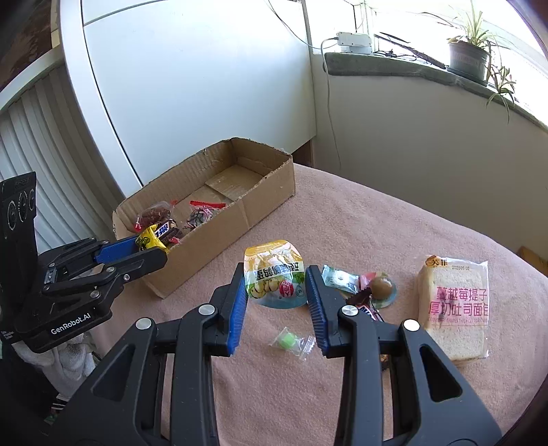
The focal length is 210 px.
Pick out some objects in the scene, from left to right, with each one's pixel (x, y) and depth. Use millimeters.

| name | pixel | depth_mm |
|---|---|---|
| dark chocolate bar wrapper | [167, 230] | 271 |
| red plastic snack packet | [202, 212] | 278 |
| cardboard box | [253, 179] | 366 |
| dark chocolate bar wrapper | [362, 300] | 183 |
| round brown candy | [381, 288] | 185 |

